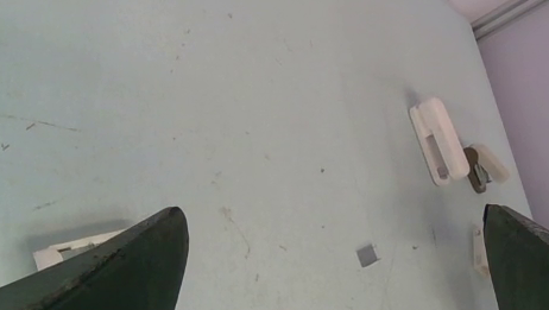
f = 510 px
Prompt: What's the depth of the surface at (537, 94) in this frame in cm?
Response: about 84.7 cm

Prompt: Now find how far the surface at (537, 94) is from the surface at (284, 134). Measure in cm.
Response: about 60.7 cm

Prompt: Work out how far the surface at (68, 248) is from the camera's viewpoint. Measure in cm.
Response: about 29.5 cm

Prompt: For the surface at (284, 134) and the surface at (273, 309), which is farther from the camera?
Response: the surface at (284, 134)

